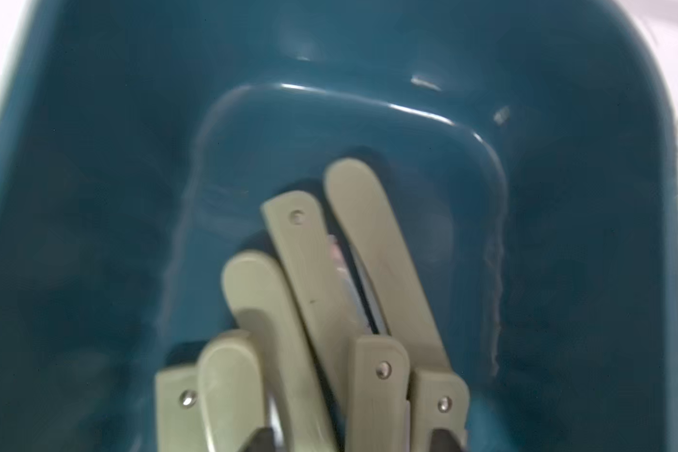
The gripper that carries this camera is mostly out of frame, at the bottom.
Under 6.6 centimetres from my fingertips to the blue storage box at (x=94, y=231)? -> Nope.
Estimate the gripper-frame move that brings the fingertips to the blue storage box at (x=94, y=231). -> Left: 7.2 centimetres, then up: 5.6 centimetres, then forward: 2.0 centimetres.
